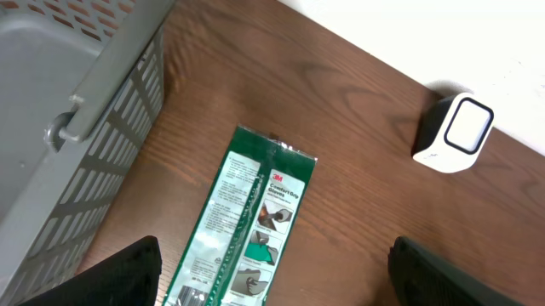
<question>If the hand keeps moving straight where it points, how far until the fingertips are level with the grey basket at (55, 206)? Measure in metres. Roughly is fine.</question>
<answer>Approx. 0.06 metres</answer>
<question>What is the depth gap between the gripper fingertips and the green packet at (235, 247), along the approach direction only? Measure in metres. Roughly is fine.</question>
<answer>Approx. 0.22 metres</answer>
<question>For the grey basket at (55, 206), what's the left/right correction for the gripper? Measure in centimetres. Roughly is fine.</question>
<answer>12 centimetres to the left</answer>
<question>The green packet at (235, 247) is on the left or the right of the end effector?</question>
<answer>Left</answer>
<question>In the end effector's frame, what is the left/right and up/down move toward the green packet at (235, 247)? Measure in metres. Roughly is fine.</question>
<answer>0.06 metres to the left, then 0.22 metres down</answer>
